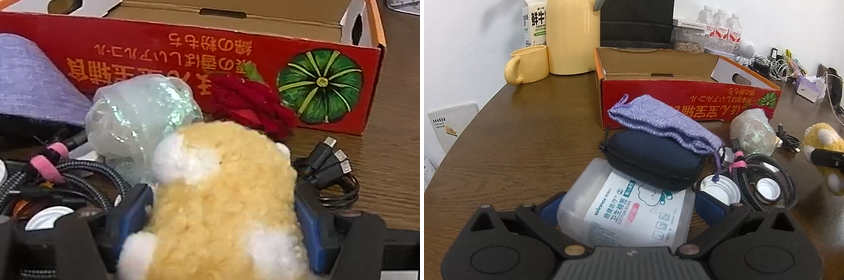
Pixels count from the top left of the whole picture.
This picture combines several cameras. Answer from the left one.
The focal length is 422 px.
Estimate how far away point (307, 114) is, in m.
0.295
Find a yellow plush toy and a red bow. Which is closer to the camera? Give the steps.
Yellow plush toy: pixel (220, 224), depth ~ 10.1 cm
Red bow: pixel (248, 105), depth ~ 26.2 cm
Comparison: 10.1 < 26.2
Closer: yellow plush toy
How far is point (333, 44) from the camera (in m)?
0.264
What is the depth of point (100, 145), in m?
0.235
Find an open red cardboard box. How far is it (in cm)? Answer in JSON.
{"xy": [186, 54], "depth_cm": 29.4}
